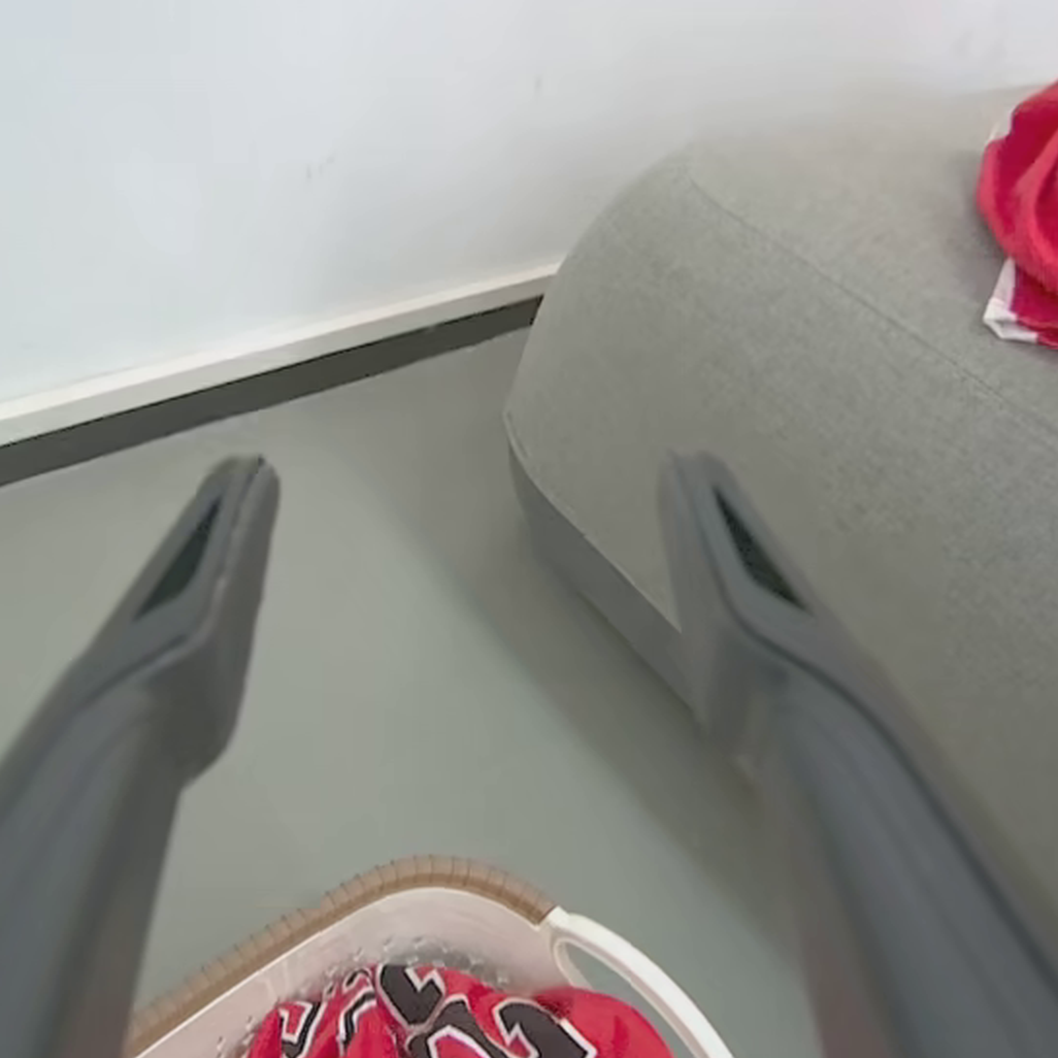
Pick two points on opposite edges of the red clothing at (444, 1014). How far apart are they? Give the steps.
True span ≈ 14.5 cm
Endpoints: (272, 1014), (639, 1014)
Apparent span = 639 - 272 = 367 px
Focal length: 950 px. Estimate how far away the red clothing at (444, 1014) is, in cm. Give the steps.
Depth = focal length * true span / apparent span = 950 * 14.5 / 367 = 37.5 cm
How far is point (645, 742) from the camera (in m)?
0.631
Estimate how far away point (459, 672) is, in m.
0.638
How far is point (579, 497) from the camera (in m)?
0.596
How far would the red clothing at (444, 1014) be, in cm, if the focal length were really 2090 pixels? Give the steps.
Depth = focal length * true span / apparent span = 2090 * 14.5 / 367 = 82.6 cm
